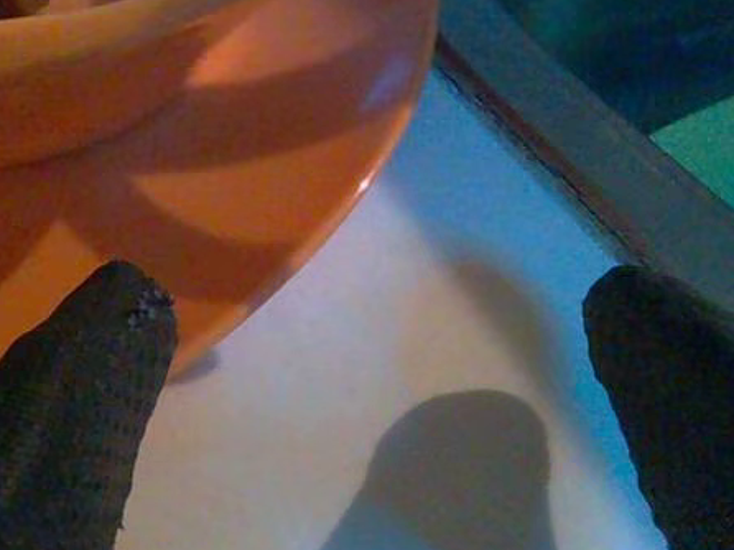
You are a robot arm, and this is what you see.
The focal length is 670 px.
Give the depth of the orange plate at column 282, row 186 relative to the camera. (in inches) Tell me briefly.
It's roughly 5.0 inches from the lens.
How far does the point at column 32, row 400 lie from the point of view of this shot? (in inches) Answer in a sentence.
The camera is 2.5 inches from the point at column 32, row 400.
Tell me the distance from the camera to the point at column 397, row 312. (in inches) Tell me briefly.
4.8 inches or so.
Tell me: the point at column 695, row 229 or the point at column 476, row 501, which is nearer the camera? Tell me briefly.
the point at column 476, row 501
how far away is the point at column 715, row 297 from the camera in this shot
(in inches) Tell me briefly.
4.9 inches from the camera.
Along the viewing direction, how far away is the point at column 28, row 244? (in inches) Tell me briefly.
That's 4.6 inches.
